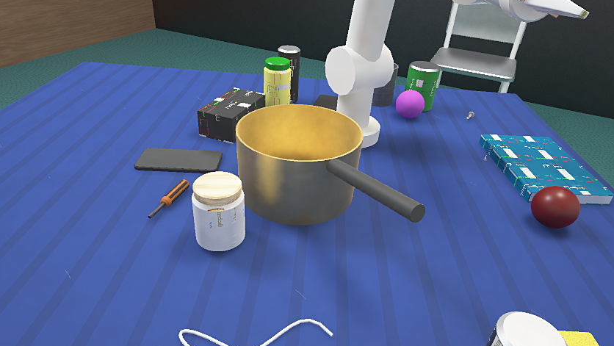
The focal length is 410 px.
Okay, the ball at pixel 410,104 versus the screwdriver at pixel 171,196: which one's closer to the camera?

screwdriver

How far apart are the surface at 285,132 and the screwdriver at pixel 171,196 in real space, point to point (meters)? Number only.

0.232

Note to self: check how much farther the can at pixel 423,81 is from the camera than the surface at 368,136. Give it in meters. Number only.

0.146

